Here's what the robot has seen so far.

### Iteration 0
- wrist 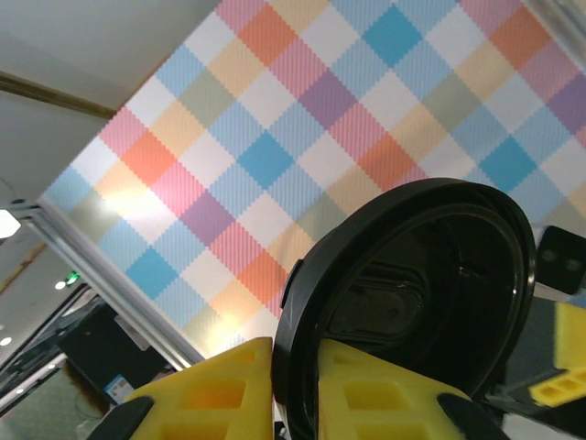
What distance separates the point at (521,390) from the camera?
About 19.5 cm.
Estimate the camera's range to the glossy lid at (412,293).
That's 12.6 cm.

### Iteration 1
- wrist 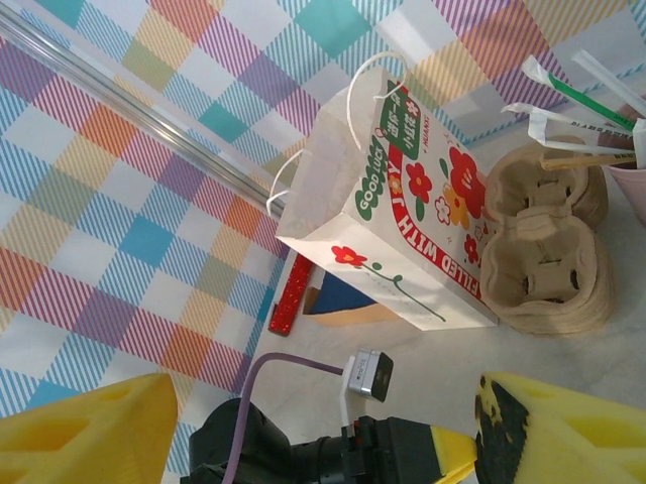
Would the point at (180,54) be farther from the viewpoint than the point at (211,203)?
No.
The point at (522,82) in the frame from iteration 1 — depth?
That's 59.2 cm.
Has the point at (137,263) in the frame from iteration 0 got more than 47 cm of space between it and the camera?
Yes.
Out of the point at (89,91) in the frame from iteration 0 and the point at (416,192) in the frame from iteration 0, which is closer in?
The point at (416,192) in the frame from iteration 0 is the nearer one.
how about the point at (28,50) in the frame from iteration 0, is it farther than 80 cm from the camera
Yes.
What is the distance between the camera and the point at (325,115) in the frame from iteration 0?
I'd estimate 73.3 cm.
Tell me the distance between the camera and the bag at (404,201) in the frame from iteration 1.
39.2 cm.
